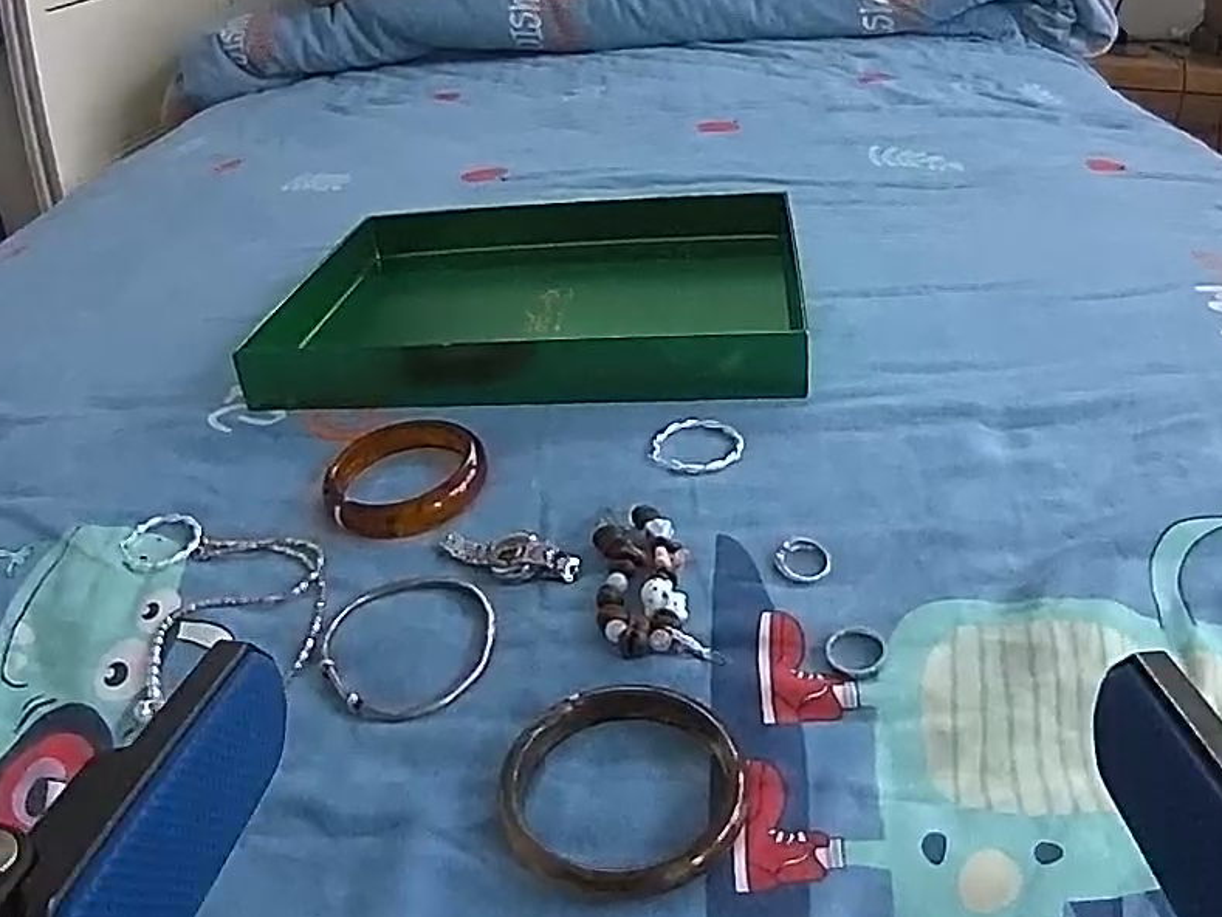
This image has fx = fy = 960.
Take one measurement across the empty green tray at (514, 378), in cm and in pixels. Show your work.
Physical size ≈ 31.4 cm
Edges: (273, 308), (802, 294)
Apparent size = √((802 - 273)² + (308 - 294)²) = 529 px
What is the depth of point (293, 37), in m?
1.423
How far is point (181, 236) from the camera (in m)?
0.776
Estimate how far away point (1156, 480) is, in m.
0.375
